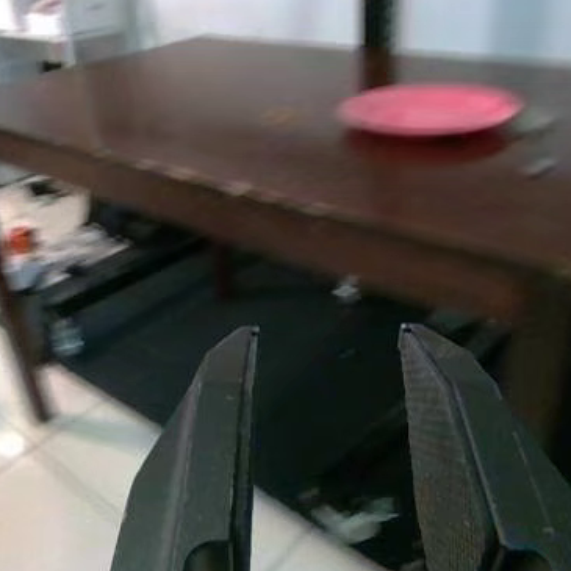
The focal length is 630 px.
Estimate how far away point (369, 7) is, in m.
1.267
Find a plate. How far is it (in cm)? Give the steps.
Position in the image: (430, 105)
Edge pixels: (337, 113), (520, 113)
Size in pixels = 520 − 337 = 183 px
Actual size ≈ 21.4 cm
Distance from the camera = focal length × actual size / size in pixels = 630 × 21.4 / 183 = 73.7 cm
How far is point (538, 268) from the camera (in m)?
0.443
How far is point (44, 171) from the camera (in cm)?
83.7
